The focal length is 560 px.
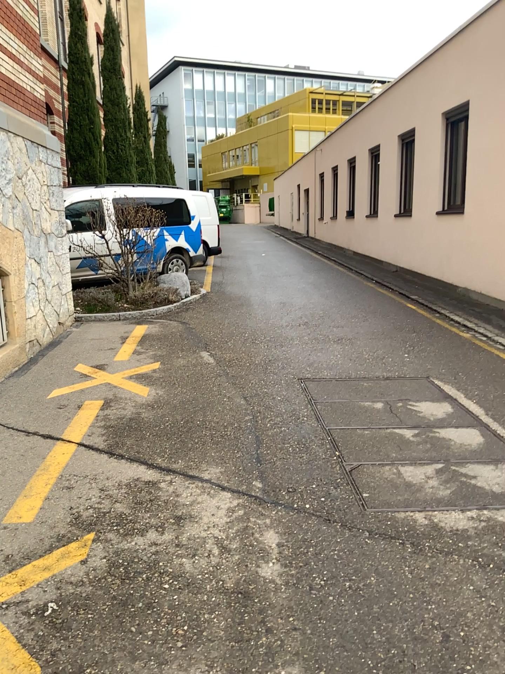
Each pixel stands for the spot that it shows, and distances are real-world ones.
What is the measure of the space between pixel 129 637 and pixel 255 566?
61cm

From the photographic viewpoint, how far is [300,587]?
226cm

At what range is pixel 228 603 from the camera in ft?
7.11

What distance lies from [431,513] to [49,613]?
71.6 inches

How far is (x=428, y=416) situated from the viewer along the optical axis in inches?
160

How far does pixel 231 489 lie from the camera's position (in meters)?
3.03

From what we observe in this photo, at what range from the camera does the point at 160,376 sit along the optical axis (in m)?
4.91

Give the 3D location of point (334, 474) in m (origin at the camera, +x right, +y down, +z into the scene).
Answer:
(0.48, 0.83, 3.23)

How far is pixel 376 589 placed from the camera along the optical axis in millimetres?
2248

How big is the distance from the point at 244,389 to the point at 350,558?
2.29 meters

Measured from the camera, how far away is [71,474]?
317 cm

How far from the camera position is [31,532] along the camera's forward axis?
2611mm

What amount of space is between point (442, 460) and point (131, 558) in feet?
6.37

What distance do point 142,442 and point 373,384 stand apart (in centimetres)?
208

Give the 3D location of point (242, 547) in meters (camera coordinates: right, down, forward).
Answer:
(-0.04, 0.98, 2.51)

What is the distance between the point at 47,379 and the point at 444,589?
12.1 feet

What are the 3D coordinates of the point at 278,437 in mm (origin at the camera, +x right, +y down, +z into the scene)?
(183, 716, 3736)

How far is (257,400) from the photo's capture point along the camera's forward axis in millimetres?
4402
